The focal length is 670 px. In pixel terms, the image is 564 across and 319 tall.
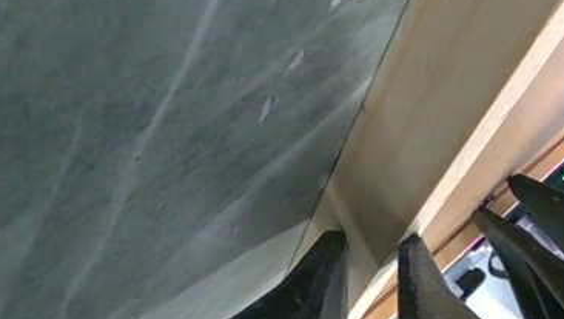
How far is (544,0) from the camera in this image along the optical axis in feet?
0.28

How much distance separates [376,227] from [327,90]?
0.04 meters

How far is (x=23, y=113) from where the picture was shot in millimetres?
63

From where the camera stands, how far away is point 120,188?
0.280 ft

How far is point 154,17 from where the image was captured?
6.5 cm

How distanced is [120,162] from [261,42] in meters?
0.02

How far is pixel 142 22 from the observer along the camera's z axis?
65mm

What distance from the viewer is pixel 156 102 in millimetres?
76

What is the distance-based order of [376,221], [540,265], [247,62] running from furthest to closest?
[540,265] → [376,221] → [247,62]

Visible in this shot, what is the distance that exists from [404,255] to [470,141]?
2.8 centimetres

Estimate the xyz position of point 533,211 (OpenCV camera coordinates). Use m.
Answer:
(0.121, 0.025, 0.304)

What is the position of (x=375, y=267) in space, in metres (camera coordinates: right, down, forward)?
(0.021, 0.024, 0.147)

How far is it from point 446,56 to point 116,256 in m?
0.06

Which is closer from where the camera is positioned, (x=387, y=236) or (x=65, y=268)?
(x=65, y=268)

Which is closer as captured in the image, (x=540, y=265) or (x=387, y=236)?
(x=387, y=236)

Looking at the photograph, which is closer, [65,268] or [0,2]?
[0,2]

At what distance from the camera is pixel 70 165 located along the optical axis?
0.07 m

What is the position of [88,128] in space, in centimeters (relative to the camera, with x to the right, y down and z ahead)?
(-1.9, -0.3, 7.2)

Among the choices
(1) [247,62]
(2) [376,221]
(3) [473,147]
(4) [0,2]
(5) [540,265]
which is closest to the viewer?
(4) [0,2]

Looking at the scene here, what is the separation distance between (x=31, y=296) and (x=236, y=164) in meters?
0.03

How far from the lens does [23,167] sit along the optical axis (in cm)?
6.9

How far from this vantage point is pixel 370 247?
145 millimetres

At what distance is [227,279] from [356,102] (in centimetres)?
5.0
